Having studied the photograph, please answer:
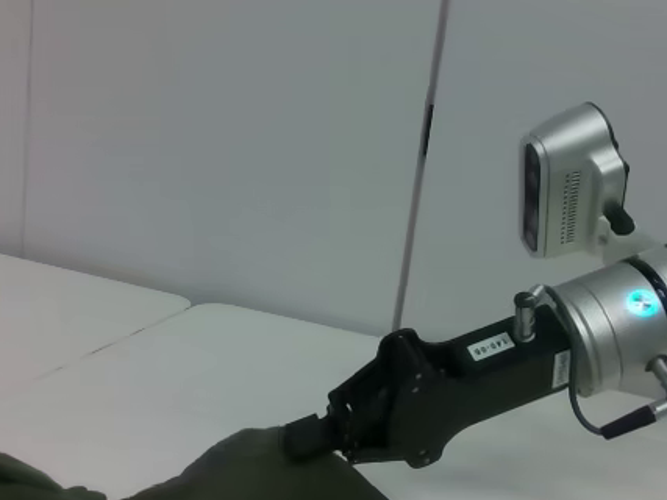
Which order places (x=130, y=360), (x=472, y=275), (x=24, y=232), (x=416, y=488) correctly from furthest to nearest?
(x=24, y=232) > (x=472, y=275) > (x=130, y=360) > (x=416, y=488)

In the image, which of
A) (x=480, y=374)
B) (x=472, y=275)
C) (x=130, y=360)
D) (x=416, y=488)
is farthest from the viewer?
(x=472, y=275)

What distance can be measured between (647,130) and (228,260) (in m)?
0.375

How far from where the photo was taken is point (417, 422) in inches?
18.13

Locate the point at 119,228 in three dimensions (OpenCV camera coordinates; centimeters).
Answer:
(-20.3, -2.0, 90.1)

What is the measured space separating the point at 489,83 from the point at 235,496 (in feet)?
1.424

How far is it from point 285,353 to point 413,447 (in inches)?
11.50

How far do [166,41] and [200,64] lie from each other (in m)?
0.038

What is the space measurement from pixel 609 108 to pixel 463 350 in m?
0.354

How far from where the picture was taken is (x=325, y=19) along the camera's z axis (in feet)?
2.625

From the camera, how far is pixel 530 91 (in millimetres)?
759

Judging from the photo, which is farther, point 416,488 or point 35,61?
point 35,61

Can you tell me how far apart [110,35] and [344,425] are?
52.6 cm

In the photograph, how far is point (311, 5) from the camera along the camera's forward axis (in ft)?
2.631

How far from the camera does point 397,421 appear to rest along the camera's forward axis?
1.503ft

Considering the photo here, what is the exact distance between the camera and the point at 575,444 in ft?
2.105

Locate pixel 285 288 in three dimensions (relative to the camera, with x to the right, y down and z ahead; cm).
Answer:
(-4.4, 3.5, 85.9)

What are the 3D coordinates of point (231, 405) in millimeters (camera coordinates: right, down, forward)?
(-68, 105, 636)

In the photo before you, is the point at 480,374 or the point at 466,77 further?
the point at 466,77

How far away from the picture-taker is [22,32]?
893 millimetres

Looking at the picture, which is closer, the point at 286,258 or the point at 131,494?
the point at 131,494

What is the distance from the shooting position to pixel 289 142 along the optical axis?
831 mm

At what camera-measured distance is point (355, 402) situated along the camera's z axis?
473 millimetres
